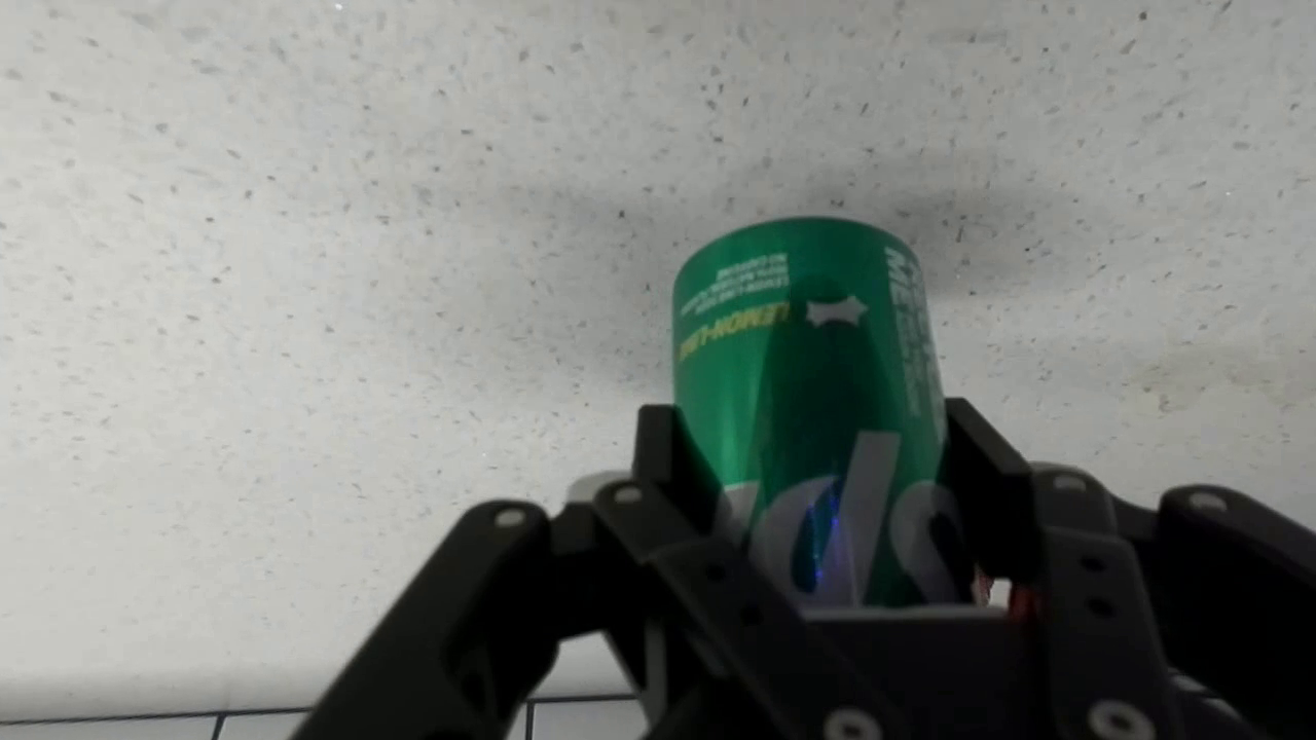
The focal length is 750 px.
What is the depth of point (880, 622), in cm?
9.5
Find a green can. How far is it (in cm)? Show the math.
Pixel: (810, 407)
Edge pixels: (693, 442), (942, 399)
Size in pixels = √((942 - 693)² + (442 - 399)²) = 253 px
Physical size ≈ 4.9 cm
Distance = focal length · physical size / size in pixels = 750 · 4.9 / 253 = 14.5 cm
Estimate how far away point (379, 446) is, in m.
0.284
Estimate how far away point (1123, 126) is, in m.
0.197
